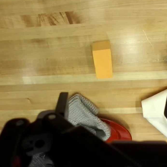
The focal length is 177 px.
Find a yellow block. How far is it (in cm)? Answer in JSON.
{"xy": [104, 62], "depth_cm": 36.8}
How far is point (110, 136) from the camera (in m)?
0.600
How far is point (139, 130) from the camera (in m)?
0.589
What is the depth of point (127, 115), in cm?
54.1
